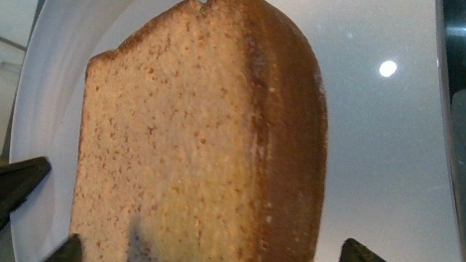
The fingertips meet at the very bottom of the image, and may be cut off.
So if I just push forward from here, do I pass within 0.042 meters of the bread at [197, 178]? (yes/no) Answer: yes
